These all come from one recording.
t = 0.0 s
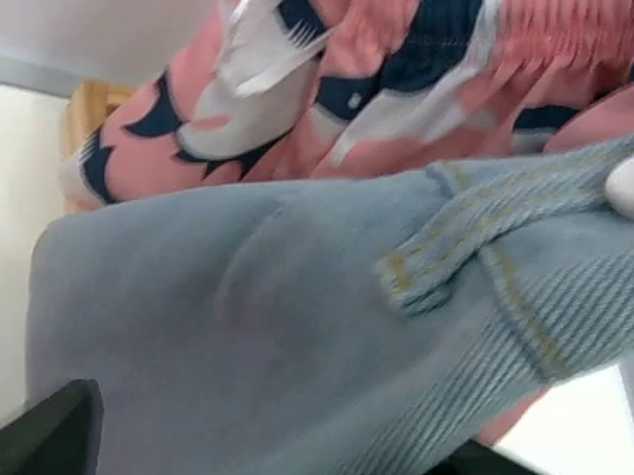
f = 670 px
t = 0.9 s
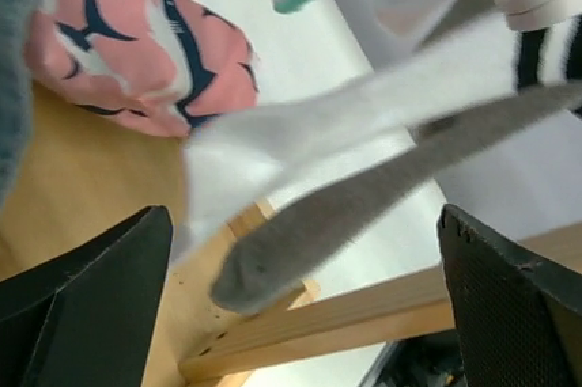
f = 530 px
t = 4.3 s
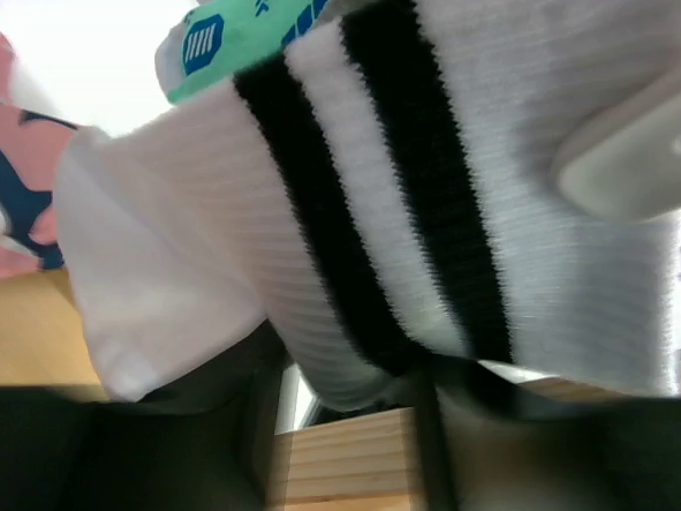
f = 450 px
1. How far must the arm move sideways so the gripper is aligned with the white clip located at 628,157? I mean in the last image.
right 44 millimeters
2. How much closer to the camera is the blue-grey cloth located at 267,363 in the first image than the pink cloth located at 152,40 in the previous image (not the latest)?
222 millimeters
